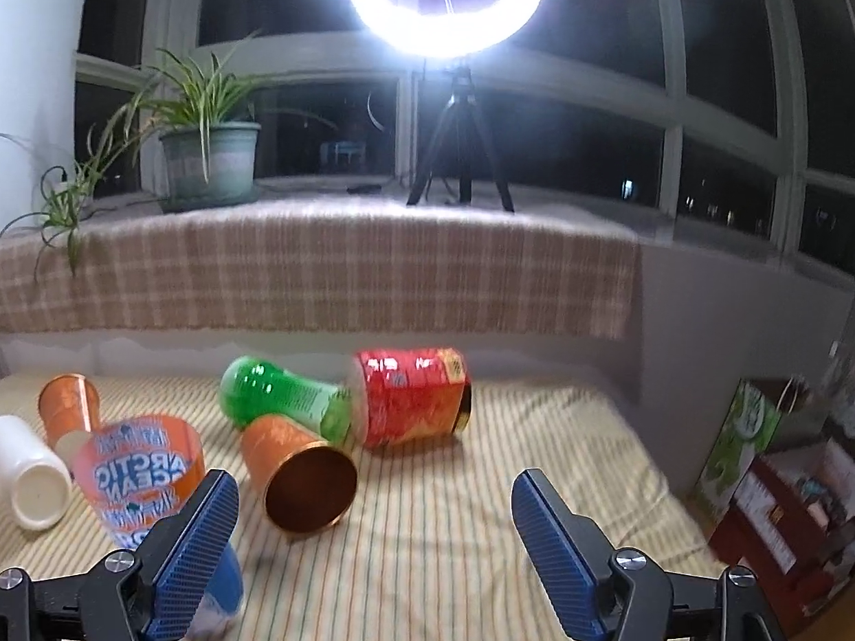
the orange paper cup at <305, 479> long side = 3.7 inches
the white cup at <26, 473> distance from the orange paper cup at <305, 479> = 8.7 inches
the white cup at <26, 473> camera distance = 8.9 inches
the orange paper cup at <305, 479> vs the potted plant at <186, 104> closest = the orange paper cup
